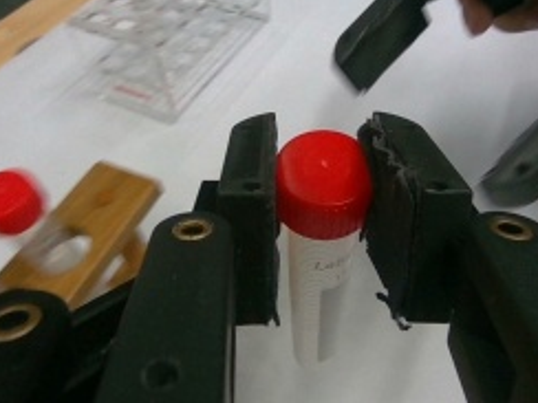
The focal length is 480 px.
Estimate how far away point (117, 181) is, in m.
0.217
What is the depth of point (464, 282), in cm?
7.1
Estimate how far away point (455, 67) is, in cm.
39.1
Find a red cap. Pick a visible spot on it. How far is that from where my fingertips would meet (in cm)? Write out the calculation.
Where the fingertips would meet: at (318, 171), depth ≈ 11.4 cm
Red cap: at (325, 181), depth ≈ 8.5 cm
Forward = object depth - fingertip depth = 8.5 - 11.4 = -2.9 cm
Right of the fingertips ≈ -0.1 cm
Down from the fingertips ≈ 0.0 cm
Straight-line distance = sqrt(forward^2 + right^2 + down^2) = sqrt((-2.9)^2 + (-0.1)^2 + 0.0^2) = 2.9 cm
